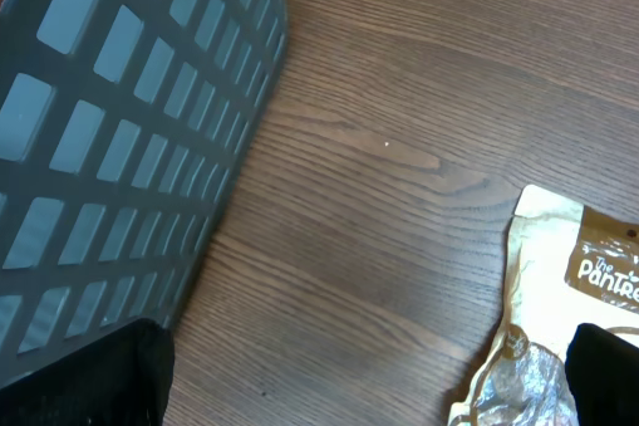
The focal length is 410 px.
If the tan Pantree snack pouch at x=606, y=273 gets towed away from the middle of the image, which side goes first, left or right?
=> Right.
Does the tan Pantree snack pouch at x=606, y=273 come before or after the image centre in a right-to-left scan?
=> Before.
